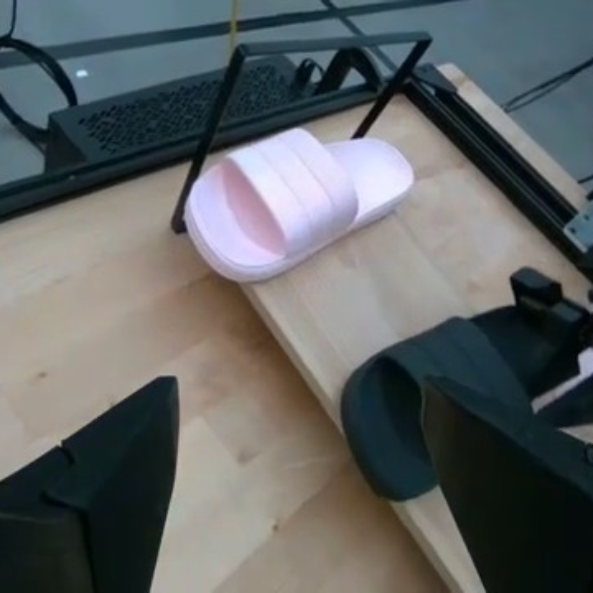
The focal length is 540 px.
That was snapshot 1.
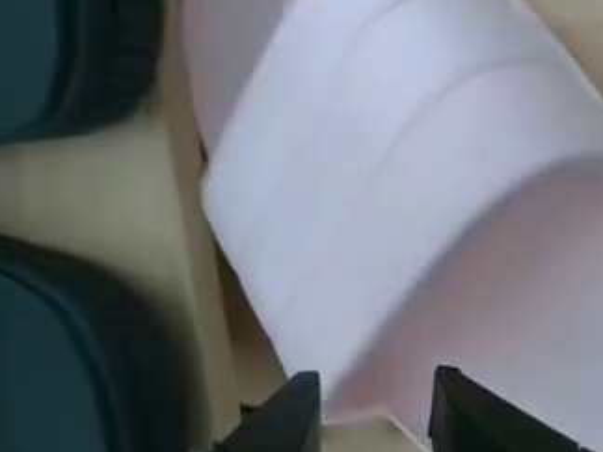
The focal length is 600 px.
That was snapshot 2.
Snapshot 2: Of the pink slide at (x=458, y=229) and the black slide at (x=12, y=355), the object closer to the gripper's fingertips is the pink slide.
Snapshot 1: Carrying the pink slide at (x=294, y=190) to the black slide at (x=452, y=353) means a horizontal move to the right in the frame.
